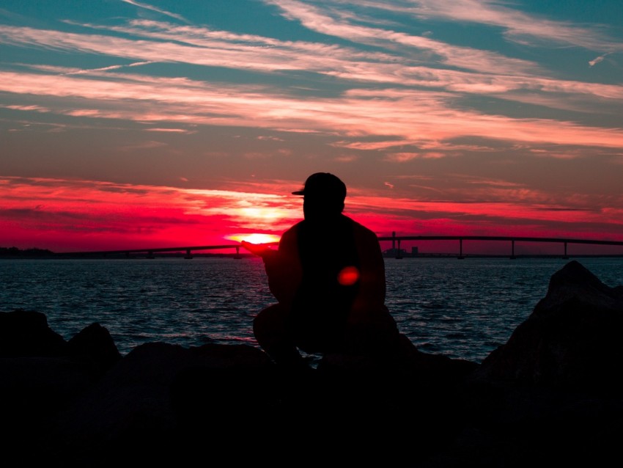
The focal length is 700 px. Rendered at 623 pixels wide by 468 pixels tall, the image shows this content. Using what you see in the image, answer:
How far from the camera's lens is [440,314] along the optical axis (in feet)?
105

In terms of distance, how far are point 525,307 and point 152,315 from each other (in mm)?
18989

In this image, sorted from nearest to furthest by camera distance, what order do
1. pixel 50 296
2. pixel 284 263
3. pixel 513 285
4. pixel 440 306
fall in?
pixel 284 263 → pixel 440 306 → pixel 50 296 → pixel 513 285

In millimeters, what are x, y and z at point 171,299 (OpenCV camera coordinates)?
(-8626, 4031, 43188)

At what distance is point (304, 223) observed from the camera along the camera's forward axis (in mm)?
5016

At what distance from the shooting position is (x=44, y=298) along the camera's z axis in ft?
146

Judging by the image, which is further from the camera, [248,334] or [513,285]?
[513,285]

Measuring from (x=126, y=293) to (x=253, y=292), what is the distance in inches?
378

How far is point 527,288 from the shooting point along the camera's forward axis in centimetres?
5931

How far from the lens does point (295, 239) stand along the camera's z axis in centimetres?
498

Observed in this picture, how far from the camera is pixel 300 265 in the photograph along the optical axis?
196 inches

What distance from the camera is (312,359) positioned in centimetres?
1627

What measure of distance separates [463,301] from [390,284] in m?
28.9

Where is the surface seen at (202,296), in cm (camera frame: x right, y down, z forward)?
(-729, 420, 4706)

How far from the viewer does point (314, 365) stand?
1541 centimetres

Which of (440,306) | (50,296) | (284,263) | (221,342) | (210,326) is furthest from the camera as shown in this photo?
(50,296)

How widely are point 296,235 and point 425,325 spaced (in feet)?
75.4

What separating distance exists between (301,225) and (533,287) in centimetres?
5949

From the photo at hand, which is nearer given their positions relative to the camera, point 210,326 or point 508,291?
point 210,326

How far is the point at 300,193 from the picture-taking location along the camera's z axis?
195 inches

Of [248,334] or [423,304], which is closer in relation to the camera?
[248,334]

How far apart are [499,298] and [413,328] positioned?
2099cm

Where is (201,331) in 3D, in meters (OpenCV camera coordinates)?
(-3.89, 3.45, 24.77)
